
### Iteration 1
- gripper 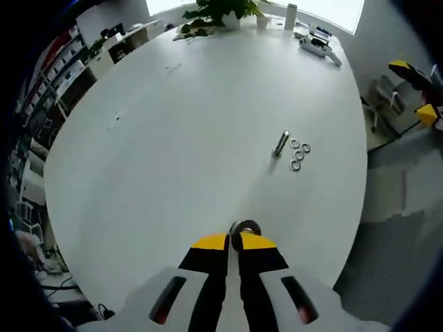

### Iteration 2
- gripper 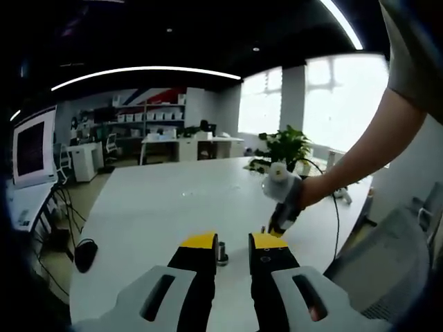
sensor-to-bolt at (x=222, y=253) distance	29.4 cm.
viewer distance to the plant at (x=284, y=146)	99.2 cm.
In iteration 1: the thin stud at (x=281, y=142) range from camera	19.7 cm.
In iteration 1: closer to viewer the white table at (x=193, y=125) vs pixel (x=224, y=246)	Pixel (x=224, y=246).
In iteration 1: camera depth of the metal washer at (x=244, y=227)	17.4 cm.
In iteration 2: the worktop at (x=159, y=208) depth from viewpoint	51.4 cm.
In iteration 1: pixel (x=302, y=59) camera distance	37.7 cm.
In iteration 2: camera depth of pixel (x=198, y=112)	545.4 cm.
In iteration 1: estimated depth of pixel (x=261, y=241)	8.7 cm.
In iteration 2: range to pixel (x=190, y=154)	309.5 cm.
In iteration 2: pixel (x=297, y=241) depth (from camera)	38.2 cm.
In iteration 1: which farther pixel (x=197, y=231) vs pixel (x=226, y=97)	Pixel (x=226, y=97).
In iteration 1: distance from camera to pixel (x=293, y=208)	20.1 cm.
